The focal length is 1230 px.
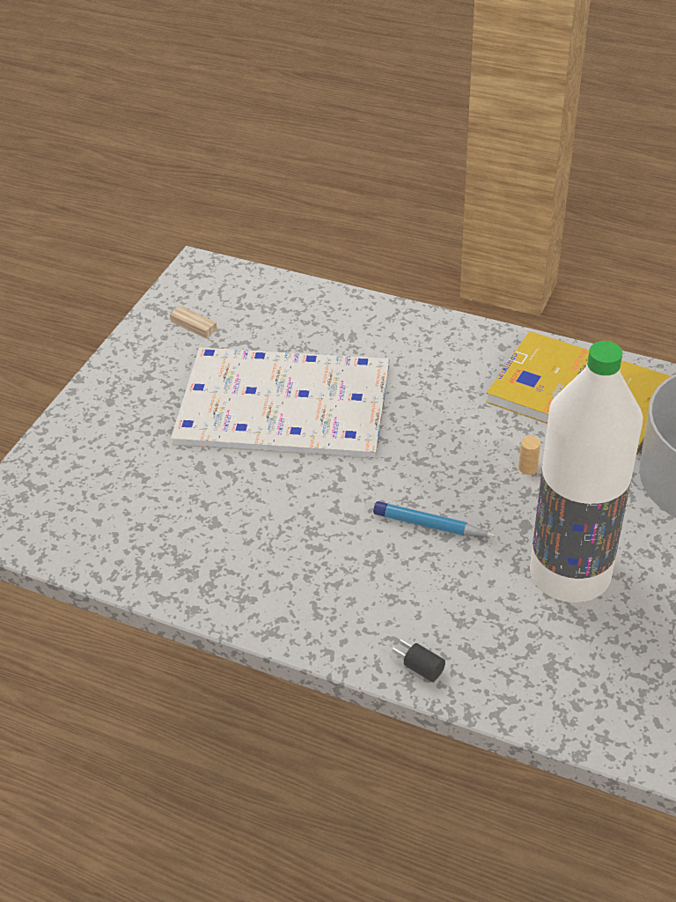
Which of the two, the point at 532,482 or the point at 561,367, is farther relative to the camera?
the point at 561,367

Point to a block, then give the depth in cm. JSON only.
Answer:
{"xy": [193, 321], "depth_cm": 164.0}

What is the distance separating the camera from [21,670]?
92.49 inches

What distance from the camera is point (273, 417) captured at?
4.947 feet

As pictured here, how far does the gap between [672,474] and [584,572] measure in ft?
0.556

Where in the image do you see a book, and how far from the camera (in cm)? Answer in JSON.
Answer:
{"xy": [283, 402], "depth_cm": 152.5}

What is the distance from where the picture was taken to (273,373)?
5.135 ft

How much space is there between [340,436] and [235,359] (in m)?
0.197

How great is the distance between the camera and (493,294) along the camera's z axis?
3.055 meters

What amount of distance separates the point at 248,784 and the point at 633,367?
1.065 meters

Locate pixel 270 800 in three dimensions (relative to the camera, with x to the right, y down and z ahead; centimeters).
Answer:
(-11.7, 60.5, 214.2)

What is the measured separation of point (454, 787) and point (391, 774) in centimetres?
11.2

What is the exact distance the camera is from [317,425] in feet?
4.907

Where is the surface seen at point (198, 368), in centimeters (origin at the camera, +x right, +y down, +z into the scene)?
(-17.8, -10.5, 157.6)

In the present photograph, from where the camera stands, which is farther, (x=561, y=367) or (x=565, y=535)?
(x=561, y=367)

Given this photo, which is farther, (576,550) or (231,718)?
(231,718)

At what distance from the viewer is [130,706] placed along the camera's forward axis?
7.496ft

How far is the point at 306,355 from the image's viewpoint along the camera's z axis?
1587 mm

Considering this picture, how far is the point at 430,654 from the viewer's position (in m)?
1.240
